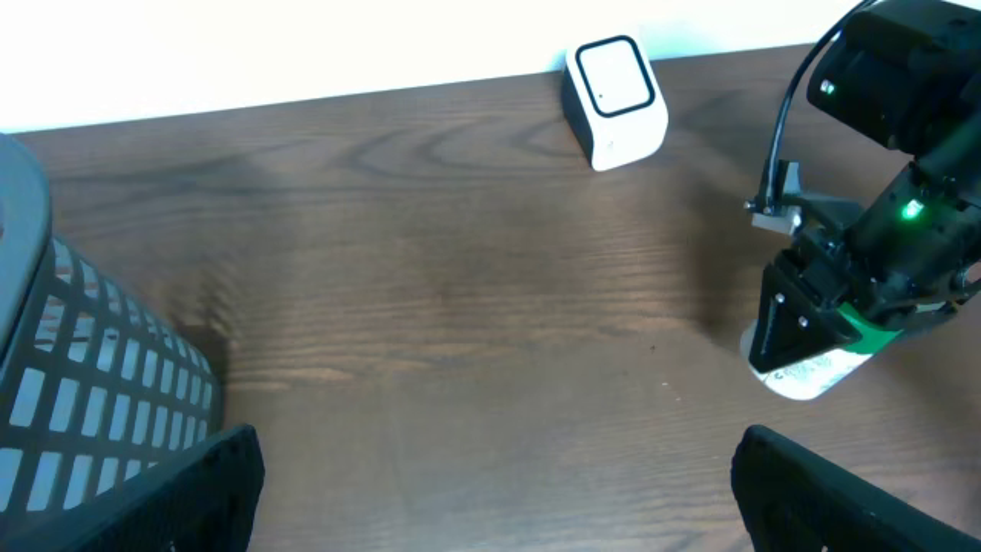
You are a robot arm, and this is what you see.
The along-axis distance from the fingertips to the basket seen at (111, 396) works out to 15.7 cm.
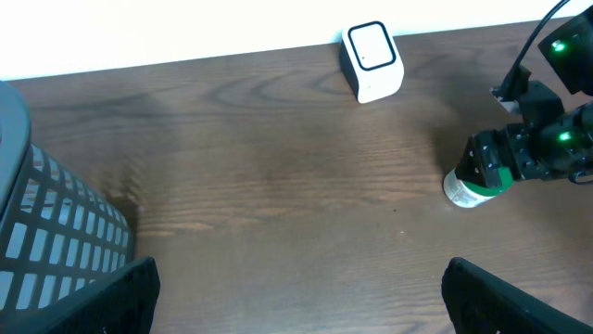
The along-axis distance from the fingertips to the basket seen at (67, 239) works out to 15.6 cm.
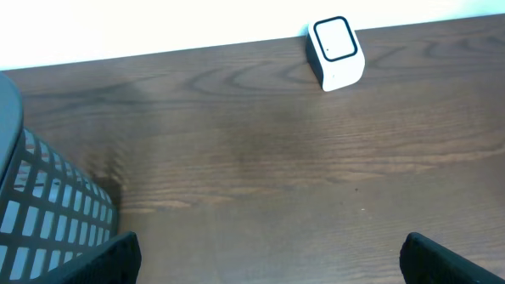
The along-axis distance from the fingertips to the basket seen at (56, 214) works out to 15.7 cm.
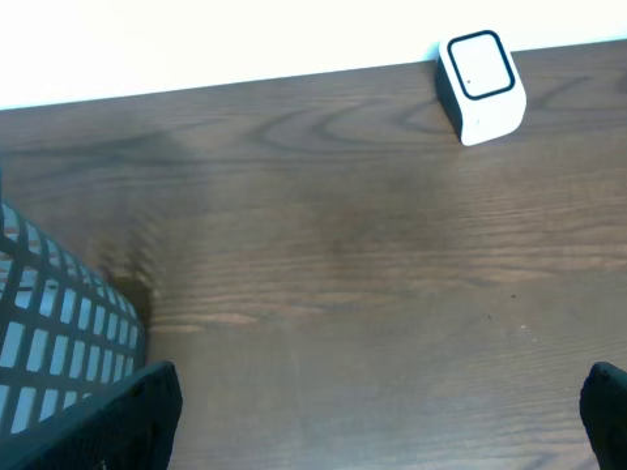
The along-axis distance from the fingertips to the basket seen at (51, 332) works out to 15.8 cm.
